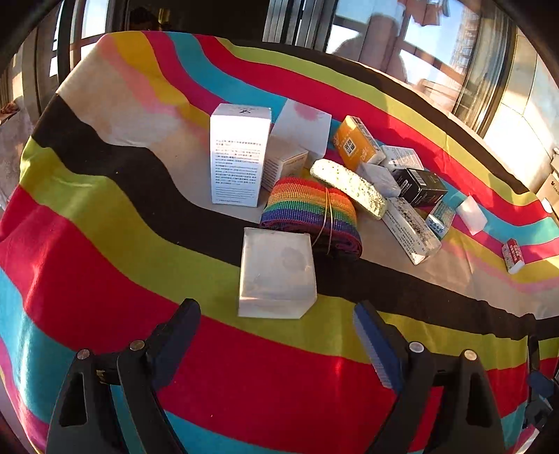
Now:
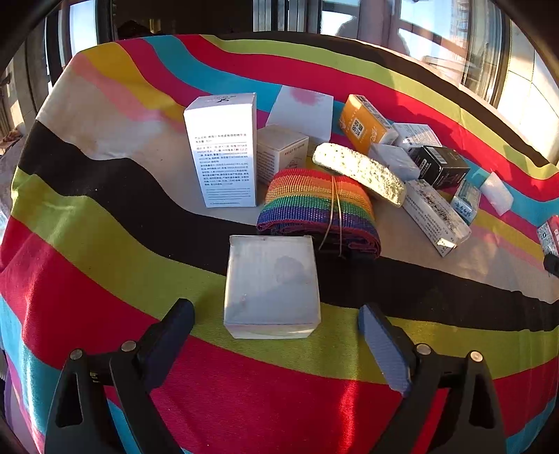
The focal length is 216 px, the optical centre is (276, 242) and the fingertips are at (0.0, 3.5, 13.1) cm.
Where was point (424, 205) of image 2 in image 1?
[401, 219]
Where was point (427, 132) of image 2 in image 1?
[412, 155]
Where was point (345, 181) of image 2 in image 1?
[336, 193]
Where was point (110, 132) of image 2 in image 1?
[127, 120]
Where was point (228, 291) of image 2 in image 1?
[244, 272]
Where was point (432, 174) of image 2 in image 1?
[411, 193]
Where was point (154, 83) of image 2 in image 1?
[170, 79]
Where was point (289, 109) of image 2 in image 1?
[292, 122]
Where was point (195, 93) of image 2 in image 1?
[207, 95]
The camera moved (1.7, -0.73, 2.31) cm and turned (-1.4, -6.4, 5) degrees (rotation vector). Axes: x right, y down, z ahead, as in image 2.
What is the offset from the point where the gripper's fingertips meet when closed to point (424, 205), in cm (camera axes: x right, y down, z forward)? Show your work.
Same point in image 1: (401, 219)
Lens distortion: too large to triangulate
Estimated depth ~ 14.7 cm
Right of the camera ~ 12.3 cm
Down from the camera ~ -3.1 cm
From the fingertips = (right, down, depth) - fingertips = (12.3, -3.1, 14.7) - (0.0, 3.5, 13.1) = (12.3, -6.6, 1.6) cm
Between the fingers? no
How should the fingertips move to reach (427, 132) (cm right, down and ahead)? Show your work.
Same point in image 1: (412, 155)
Lens distortion: too large to triangulate
Estimated depth ~ 19.5 cm
Right of the camera ~ 19.0 cm
Down from the camera ~ -13.8 cm
From the fingertips = (right, down, depth) - fingertips = (19.0, -13.8, 19.5) - (0.0, 3.5, 13.1) = (19.0, -17.3, 6.4) cm
Between the fingers? no
